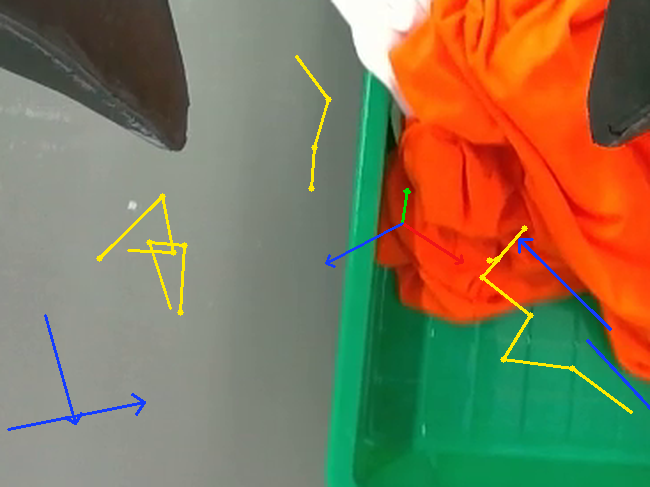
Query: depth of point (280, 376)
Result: 36.4 centimeters
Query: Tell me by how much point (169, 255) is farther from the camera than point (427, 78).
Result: 10.3 centimeters
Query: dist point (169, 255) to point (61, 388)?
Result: 8.6 centimeters
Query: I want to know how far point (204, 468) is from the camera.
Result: 36.5 centimeters
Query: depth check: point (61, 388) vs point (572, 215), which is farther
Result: point (61, 388)
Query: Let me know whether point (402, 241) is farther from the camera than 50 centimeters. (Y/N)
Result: N
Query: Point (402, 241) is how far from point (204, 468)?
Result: 15.6 centimeters
